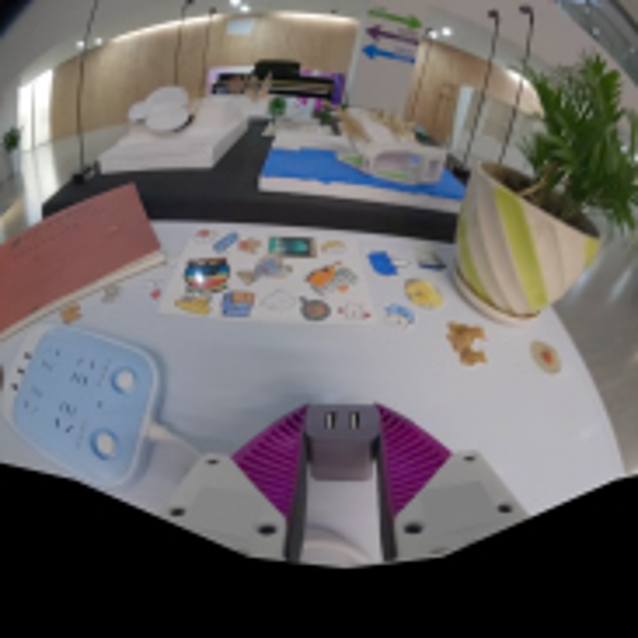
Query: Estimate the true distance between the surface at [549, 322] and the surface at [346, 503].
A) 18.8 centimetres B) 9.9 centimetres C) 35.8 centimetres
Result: C
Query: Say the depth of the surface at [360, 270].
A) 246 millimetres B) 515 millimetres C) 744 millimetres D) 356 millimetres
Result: D
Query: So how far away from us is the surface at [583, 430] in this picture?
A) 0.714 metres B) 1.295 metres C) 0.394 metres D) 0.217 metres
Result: D
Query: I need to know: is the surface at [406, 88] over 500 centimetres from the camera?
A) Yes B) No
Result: B
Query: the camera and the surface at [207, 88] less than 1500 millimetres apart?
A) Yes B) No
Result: B
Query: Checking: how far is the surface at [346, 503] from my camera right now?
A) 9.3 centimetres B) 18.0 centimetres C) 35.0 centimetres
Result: B
